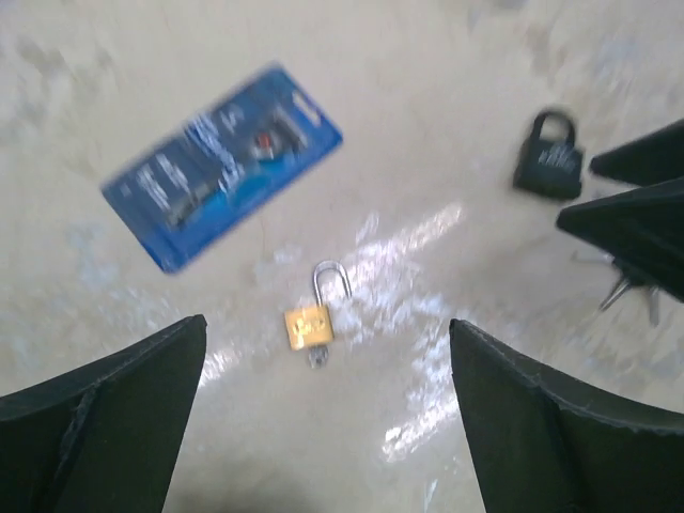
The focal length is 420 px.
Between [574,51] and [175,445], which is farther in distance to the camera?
[574,51]

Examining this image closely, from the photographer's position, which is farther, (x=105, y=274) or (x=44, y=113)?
(x=44, y=113)

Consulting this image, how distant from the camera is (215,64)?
39.0cm

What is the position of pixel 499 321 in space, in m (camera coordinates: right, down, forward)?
(0.131, 0.053, 0.361)

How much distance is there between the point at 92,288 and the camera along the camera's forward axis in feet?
1.126

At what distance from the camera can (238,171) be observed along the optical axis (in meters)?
0.342

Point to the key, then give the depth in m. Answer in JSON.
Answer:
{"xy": [626, 288], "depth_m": 0.374}

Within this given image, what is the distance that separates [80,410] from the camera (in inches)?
3.05

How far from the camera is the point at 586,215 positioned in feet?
0.751

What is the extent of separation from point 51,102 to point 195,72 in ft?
0.425

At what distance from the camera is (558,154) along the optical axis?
0.365 meters

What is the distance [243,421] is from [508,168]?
32.3cm

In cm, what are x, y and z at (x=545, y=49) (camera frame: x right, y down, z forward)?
(19.9, -21.2, 41.7)

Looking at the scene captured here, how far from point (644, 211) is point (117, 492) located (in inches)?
9.51

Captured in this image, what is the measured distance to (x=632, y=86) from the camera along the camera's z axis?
16.34 inches

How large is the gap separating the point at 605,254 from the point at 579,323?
0.228 feet

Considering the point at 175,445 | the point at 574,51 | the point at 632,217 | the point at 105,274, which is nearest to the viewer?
the point at 175,445

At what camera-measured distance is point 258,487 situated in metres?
0.323
